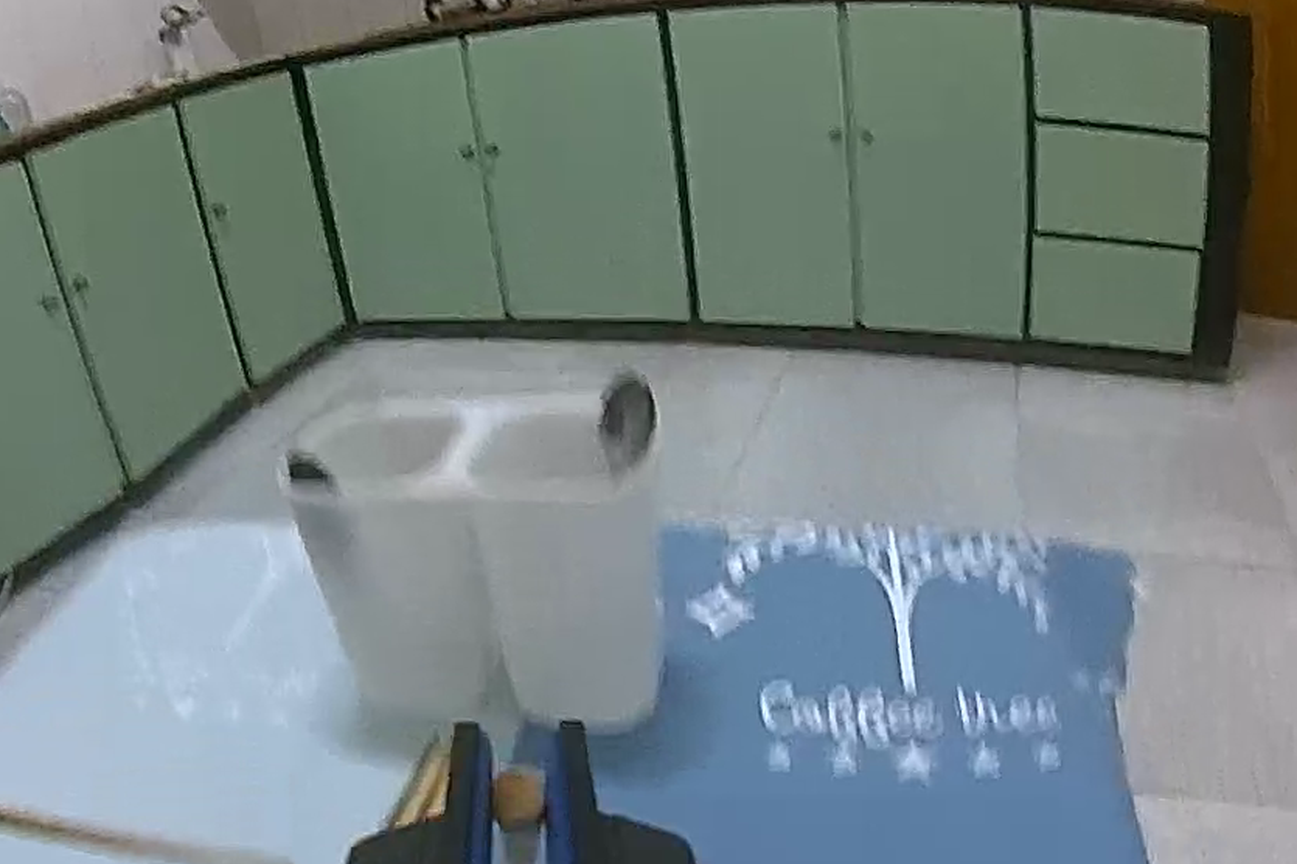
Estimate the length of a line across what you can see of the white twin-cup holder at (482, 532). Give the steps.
True size ≈ 14.2 cm
Edges: (312, 564), (655, 559)
Apparent size = √((655 - 312)² + (564 - 559)²) = 343 px
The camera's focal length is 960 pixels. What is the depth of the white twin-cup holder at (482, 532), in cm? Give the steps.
Depth = focal length × true size / apparent size = 960 × 14.2 / 343 = 39.7 cm
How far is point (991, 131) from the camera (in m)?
1.569
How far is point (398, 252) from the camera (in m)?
2.316
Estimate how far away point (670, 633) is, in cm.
45.1
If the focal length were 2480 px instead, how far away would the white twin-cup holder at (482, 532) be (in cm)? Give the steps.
Depth = focal length × true size / apparent size = 2480 × 14.2 / 343 = 102.7 cm
